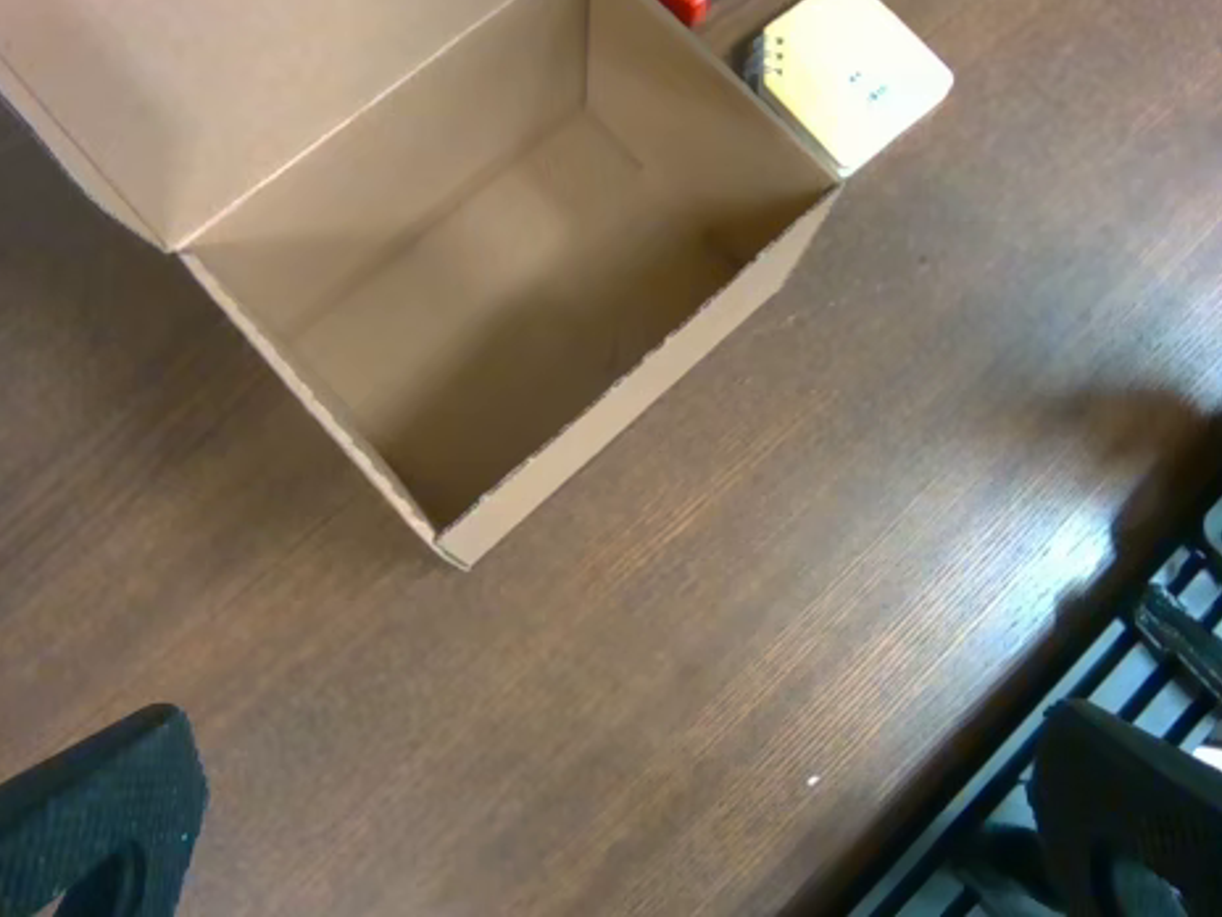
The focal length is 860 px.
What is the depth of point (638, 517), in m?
0.376
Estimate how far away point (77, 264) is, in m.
0.381
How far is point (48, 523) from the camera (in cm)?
35.8
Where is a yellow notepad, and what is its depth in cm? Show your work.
Location: (857, 77)
Edges: (787, 14), (903, 130)
Size in pixels = √((903 − 787)² + (130 − 14)²) = 164 px
Actual size ≈ 8.0 cm
Depth = focal length × actual size ÷ size in pixels = 860 × 8.0 ÷ 164 = 42.0 cm
